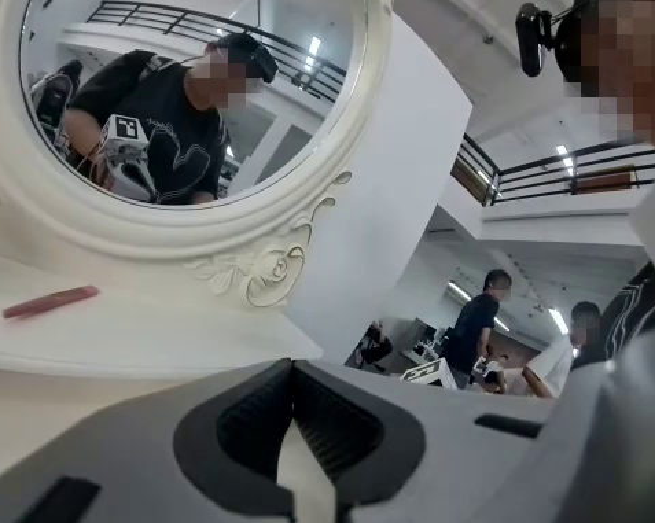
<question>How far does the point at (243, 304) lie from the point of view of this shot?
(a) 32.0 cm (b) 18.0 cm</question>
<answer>(a) 32.0 cm</answer>
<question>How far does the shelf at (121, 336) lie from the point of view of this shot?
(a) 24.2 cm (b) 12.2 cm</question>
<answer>(b) 12.2 cm</answer>
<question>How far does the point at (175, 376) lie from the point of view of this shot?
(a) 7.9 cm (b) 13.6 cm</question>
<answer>(b) 13.6 cm</answer>
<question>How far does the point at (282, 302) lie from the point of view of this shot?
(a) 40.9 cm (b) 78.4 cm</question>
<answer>(a) 40.9 cm</answer>
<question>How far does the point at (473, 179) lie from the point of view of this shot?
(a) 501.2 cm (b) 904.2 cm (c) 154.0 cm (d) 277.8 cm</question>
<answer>(d) 277.8 cm</answer>
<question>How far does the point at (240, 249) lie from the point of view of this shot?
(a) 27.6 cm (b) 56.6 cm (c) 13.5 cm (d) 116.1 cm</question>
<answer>(a) 27.6 cm</answer>
